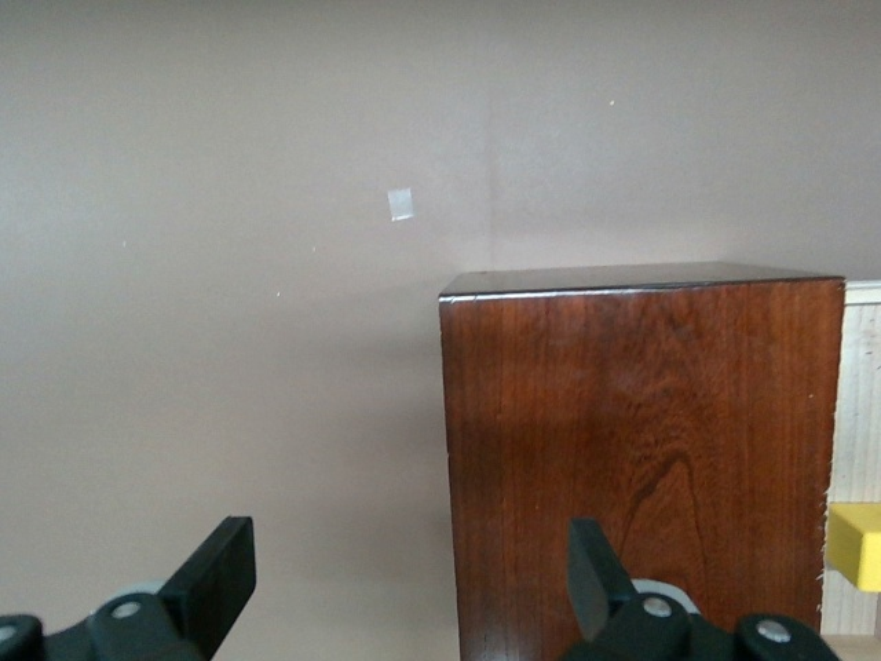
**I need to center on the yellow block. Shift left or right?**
Right.

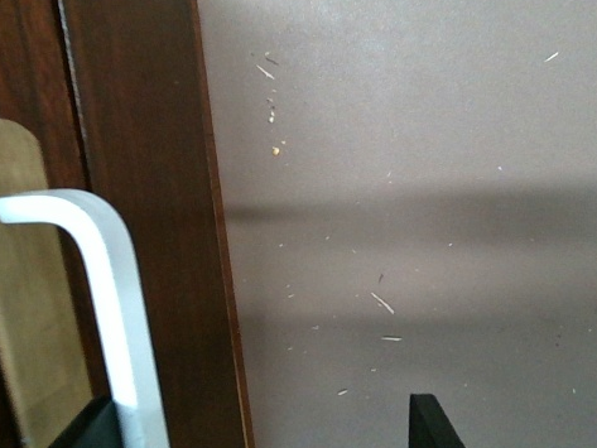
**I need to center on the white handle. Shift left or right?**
Left.

